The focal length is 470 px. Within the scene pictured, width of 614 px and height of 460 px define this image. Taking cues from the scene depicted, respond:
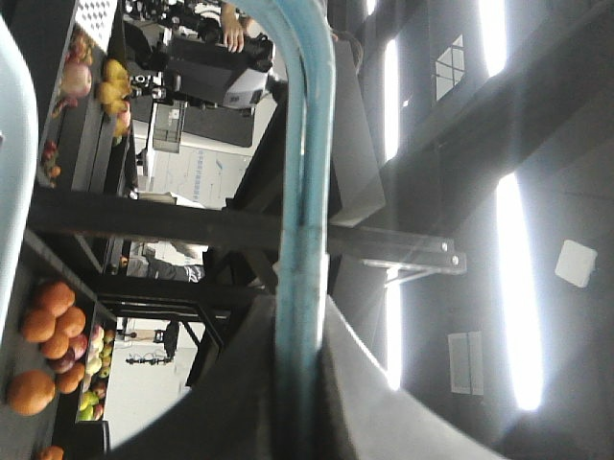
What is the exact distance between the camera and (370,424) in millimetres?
68

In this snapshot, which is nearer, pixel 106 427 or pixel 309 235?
pixel 309 235

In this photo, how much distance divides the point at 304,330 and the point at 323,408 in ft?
0.05

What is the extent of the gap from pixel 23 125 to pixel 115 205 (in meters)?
0.66

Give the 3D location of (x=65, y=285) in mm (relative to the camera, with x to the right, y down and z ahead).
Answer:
(-613, 194, 1259)

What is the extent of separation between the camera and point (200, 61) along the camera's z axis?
6.593 feet

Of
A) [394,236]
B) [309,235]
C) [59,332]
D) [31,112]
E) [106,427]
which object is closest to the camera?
[309,235]

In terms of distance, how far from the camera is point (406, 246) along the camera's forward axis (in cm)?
98.1

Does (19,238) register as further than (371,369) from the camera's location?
Yes

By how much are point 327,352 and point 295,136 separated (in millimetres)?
42

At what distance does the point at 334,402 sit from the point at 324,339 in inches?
0.70

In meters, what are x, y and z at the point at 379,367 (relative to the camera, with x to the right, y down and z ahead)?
(0.015, 0.028, 0.086)

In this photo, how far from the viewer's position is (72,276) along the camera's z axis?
1.20m

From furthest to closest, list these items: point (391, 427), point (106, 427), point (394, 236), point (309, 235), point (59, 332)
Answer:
point (59, 332), point (394, 236), point (106, 427), point (309, 235), point (391, 427)

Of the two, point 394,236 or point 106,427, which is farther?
point 394,236

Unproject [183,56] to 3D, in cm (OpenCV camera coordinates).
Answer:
(-47.8, -66.1, 200.0)

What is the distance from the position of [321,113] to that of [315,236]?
23 millimetres

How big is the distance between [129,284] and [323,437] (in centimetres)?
170.2

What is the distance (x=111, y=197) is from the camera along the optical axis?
2.738ft

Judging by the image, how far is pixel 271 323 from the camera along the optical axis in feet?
0.33

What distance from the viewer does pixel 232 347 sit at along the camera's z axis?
9.1 centimetres

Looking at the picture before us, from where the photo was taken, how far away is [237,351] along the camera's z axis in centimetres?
9.0

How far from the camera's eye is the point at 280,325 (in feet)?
0.30
